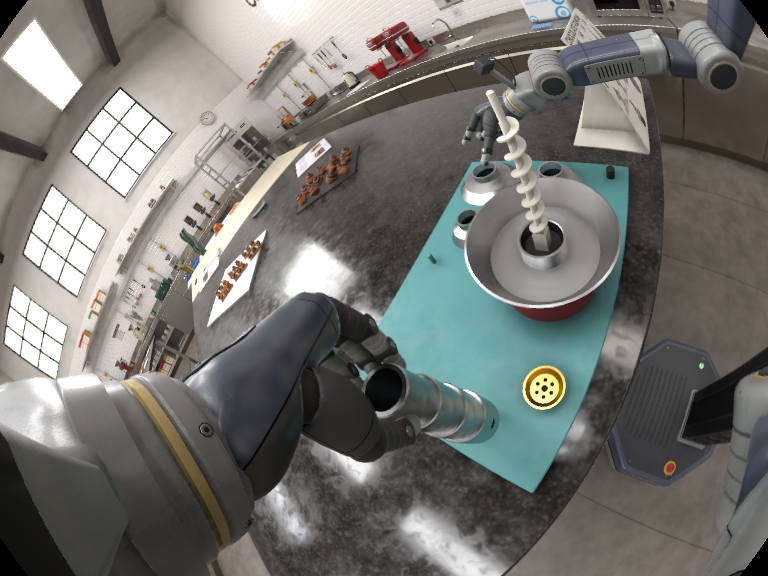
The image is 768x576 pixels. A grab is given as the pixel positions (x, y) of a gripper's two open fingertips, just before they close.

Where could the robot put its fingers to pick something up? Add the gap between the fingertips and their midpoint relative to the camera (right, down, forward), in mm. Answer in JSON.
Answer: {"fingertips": [[518, 401], [570, 377]], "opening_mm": 79, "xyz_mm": [215, 136, 307]}

